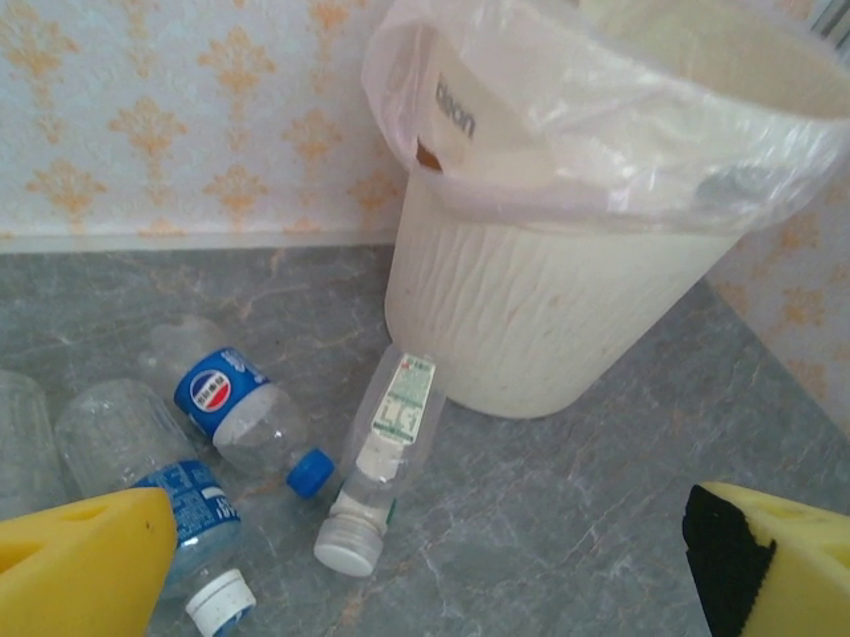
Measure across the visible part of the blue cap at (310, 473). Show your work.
Physical span ≈ 2.9 cm
Endpoints: (295, 492), (325, 457)
Span in the image = √((325 − 295)² + (492 − 457)²) = 46 px
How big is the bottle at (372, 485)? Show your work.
Physical span ≈ 15.6 cm
Endpoints: (340, 572), (420, 358)
Span in the image = √((420 − 340)² + (572 − 358)²) = 228 px
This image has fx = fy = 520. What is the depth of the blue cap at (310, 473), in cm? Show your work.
Depth = focal length × physical span ÷ span in the image = 520 × 2.9 ÷ 46 = 32.8 cm
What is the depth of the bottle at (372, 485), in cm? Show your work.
Depth = focal length × physical span ÷ span in the image = 520 × 15.6 ÷ 228 = 35.6 cm
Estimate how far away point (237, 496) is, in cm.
35.6
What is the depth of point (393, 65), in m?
0.30
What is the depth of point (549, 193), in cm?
26.0
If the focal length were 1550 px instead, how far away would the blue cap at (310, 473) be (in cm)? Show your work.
Depth = focal length × physical span ÷ span in the image = 1550 × 2.9 ÷ 46 = 97.7 cm
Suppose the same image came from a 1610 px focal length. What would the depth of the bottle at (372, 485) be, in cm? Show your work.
Depth = focal length × physical span ÷ span in the image = 1610 × 15.6 ÷ 228 = 110.2 cm
